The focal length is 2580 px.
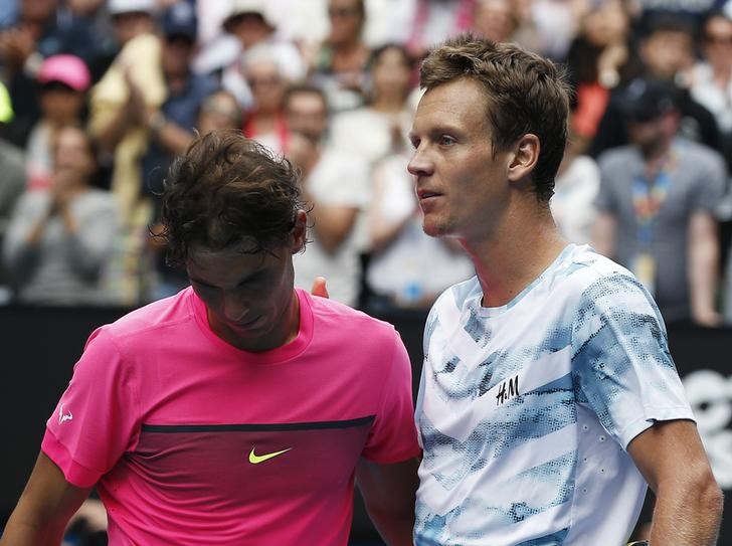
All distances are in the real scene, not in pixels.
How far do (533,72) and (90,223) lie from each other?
8.80 meters

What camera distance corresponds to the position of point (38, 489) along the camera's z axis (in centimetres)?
627

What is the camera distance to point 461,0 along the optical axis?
1834cm

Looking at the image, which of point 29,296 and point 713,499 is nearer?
point 713,499

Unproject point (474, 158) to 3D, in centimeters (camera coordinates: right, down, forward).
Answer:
(26, -27, 611)

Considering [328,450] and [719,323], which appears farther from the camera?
[719,323]

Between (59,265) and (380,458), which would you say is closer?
(380,458)

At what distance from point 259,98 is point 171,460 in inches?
379

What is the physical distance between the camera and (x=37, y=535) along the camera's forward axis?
630cm

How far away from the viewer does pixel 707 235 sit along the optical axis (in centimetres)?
1443

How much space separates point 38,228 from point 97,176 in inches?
45.1

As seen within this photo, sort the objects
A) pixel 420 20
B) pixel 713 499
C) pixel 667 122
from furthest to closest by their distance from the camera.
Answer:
pixel 420 20, pixel 667 122, pixel 713 499

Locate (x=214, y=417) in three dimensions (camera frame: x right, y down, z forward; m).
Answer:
(-0.37, 0.35, 6.28)

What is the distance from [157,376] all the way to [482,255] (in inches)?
33.0

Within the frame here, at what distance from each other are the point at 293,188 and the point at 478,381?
0.65 meters

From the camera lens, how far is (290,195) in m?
6.14

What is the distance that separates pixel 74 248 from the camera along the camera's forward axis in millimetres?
14695

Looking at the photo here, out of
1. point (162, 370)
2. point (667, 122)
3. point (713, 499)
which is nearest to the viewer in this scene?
point (713, 499)

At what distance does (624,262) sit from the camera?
14.7 m

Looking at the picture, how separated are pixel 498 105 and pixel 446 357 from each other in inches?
26.1

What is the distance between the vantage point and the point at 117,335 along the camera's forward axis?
6.19m

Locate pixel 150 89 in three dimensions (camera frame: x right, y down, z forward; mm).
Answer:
(-1471, -1248, 17562)

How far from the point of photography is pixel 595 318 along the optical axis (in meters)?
5.61
